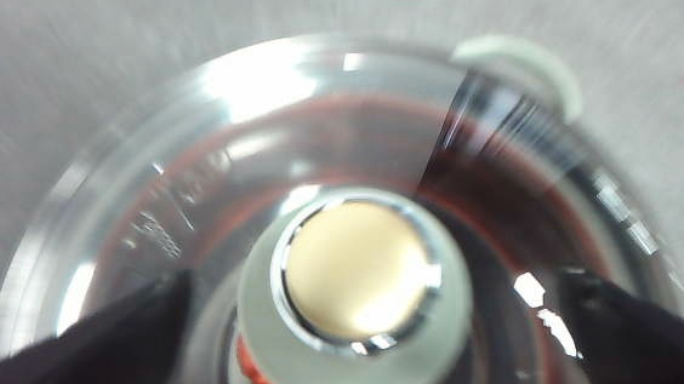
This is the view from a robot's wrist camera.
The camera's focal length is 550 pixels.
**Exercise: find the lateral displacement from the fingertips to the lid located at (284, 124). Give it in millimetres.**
44 mm left or so.

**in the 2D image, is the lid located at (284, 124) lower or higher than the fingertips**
The lid located at (284, 124) is higher in the 2D image.

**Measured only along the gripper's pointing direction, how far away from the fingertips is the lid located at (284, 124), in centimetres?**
13.6 cm or so.

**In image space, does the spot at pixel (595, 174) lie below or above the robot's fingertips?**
The spot at pixel (595, 174) appears above the robot's fingertips in the image.

